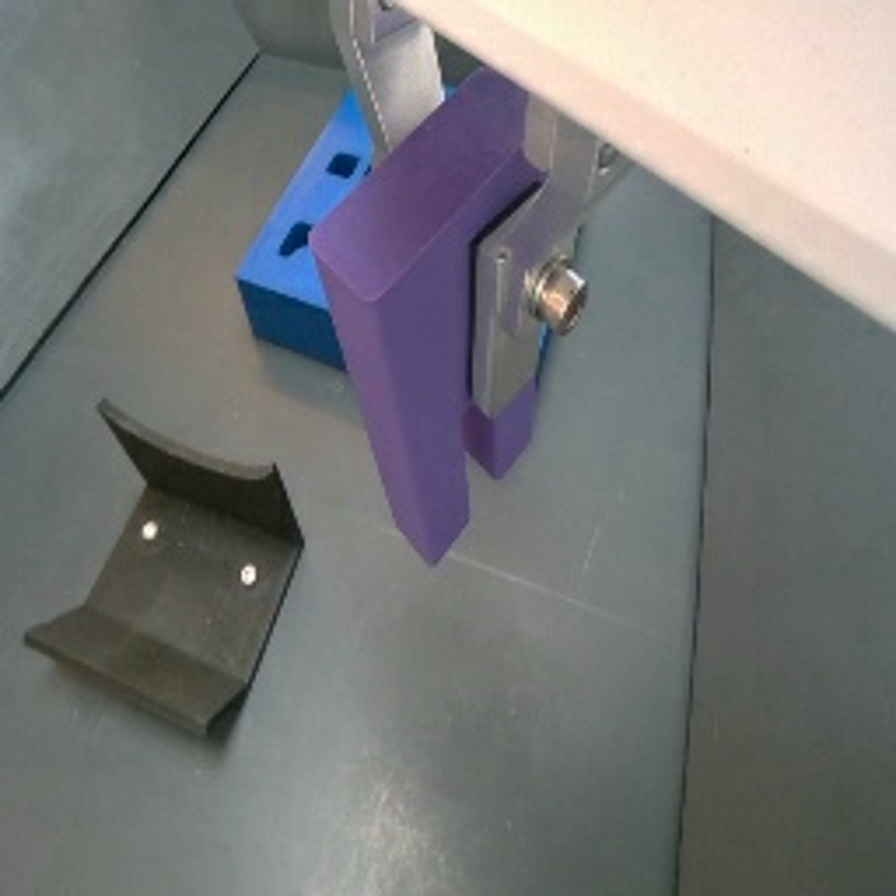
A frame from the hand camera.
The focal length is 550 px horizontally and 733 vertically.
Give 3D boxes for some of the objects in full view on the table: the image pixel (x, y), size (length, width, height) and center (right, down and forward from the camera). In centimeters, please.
black plastic bracket: [180, 614]; [11.9, 10.4, 6.1]; [-16.6, 5.9, 32.1] cm

